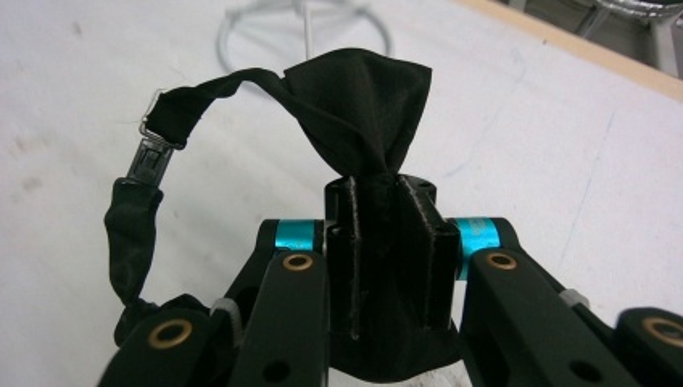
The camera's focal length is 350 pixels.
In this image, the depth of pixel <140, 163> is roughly 4.0 inches.
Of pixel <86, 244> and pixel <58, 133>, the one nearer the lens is pixel <86, 244>.
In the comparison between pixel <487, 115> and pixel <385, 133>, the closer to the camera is pixel <385, 133>.
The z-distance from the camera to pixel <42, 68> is 9.6 inches.
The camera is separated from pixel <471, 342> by 2.9 inches.
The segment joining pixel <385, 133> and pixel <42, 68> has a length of 10.5 inches.
